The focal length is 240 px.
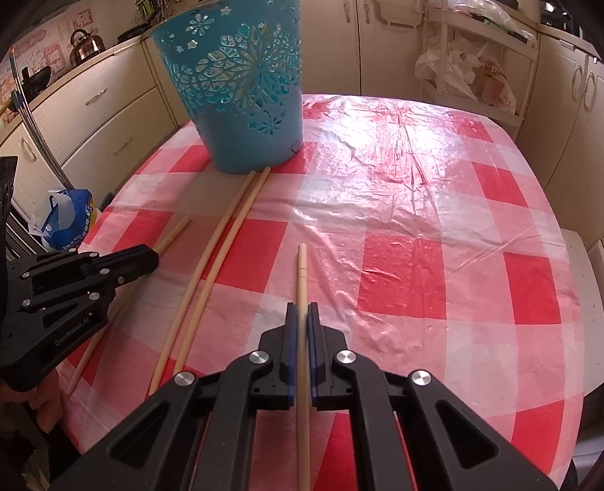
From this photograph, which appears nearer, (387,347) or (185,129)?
(387,347)

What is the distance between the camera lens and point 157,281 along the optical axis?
0.508 feet

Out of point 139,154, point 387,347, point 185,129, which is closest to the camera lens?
point 387,347

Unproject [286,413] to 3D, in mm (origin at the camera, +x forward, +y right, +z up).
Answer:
(98, -8, -84)

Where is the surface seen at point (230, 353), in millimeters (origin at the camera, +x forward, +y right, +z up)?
(120, -40, -60)

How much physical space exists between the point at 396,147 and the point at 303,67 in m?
0.90

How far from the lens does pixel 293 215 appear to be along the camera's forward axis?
0.18m

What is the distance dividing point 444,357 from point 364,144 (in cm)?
20.2

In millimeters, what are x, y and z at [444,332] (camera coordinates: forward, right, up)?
(110, 79, -48)

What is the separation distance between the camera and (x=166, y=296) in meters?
0.15

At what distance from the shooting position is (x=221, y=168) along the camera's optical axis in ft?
0.72

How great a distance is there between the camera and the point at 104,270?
0.11 meters

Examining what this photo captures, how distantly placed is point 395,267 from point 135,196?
275 mm

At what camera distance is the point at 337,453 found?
0.08 m

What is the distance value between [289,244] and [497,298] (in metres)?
0.15

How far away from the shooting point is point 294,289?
0.14m

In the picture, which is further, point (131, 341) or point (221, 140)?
point (221, 140)

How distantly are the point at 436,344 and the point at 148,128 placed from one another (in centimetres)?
152.0

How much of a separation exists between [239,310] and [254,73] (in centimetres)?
16.0

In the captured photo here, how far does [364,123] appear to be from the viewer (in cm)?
24.8

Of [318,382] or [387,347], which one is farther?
[387,347]

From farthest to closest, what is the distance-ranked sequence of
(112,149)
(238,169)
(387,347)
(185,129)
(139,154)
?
1. (139,154)
2. (112,149)
3. (185,129)
4. (238,169)
5. (387,347)

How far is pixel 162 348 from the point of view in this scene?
0.12 metres
